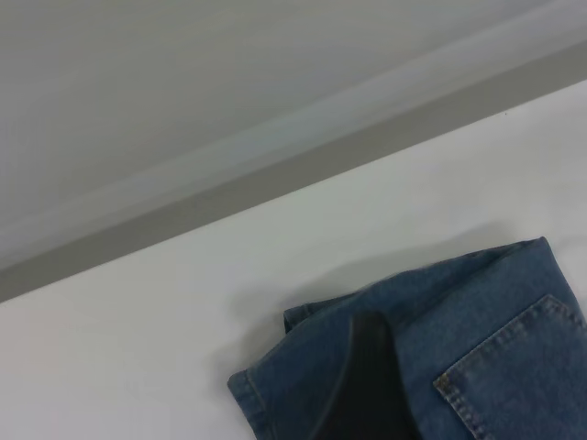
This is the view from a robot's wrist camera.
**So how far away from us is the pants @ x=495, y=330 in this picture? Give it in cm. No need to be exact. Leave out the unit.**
45

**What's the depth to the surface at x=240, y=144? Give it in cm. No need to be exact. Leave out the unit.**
49

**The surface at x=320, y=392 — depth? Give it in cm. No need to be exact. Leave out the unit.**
43

